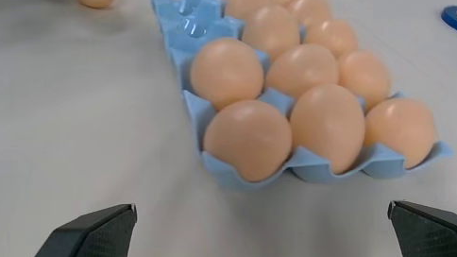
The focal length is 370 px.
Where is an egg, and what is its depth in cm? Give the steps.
Position in the image: (248, 135)
Edge pixels: (218, 113), (284, 161)
Apparent size = √((284 − 218)² + (161 − 113)²) = 82 px
True size ≈ 3.8 cm
Distance from the camera = focal length × true size ÷ apparent size = 370 × 3.8 ÷ 82 = 17.1 cm
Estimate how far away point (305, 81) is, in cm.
20.6
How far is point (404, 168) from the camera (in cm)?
20.0
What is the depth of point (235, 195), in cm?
19.2
